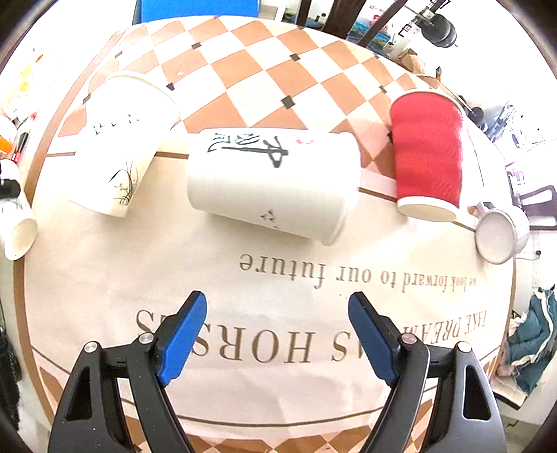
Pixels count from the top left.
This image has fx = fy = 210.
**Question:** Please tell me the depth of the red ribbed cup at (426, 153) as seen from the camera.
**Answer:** about 137 mm

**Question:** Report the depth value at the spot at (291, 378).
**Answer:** about 153 mm

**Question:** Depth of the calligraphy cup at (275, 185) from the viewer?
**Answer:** about 105 mm

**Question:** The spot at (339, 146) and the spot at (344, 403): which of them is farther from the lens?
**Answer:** the spot at (344, 403)

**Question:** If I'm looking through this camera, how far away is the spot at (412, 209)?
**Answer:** about 164 mm

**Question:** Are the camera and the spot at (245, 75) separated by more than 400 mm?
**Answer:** nope

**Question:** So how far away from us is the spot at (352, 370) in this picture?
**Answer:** about 163 mm

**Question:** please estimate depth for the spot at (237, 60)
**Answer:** about 174 mm

